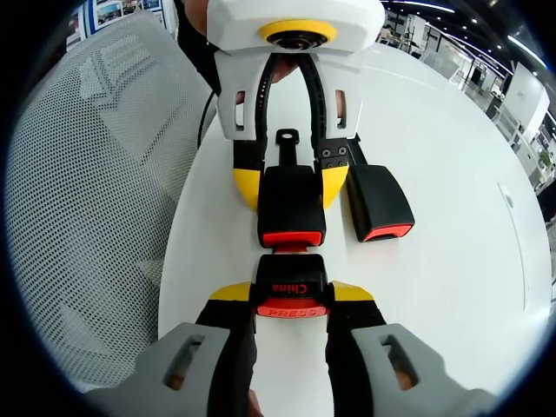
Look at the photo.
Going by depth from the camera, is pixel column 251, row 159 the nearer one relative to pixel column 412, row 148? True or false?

true

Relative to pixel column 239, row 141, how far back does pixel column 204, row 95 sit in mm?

117 millimetres

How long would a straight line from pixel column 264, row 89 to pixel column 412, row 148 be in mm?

236 millimetres

